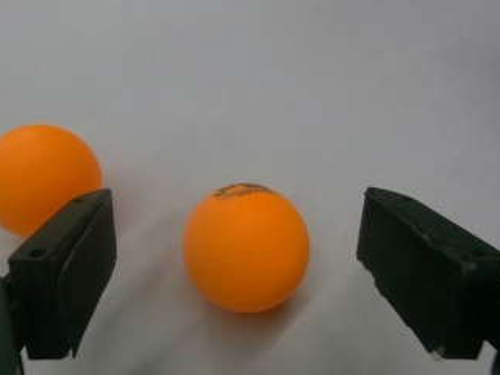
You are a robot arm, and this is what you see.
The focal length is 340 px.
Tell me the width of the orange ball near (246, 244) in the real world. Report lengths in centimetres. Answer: 3.7 cm, roughly.
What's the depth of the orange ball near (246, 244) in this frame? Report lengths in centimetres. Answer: Close to 9.2 cm.
